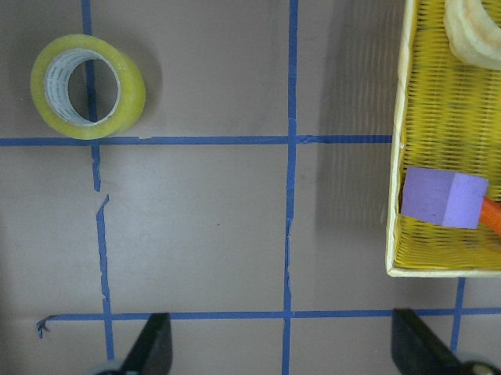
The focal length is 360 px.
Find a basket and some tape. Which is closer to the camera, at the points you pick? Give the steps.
Basket: at (448, 105), depth ~ 43.8 cm
Tape: at (68, 51), depth ~ 38.4 cm
Compare the depths: 38.4 < 43.8
Closer: tape
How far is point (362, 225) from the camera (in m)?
0.47
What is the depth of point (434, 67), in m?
0.43
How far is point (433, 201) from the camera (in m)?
0.39
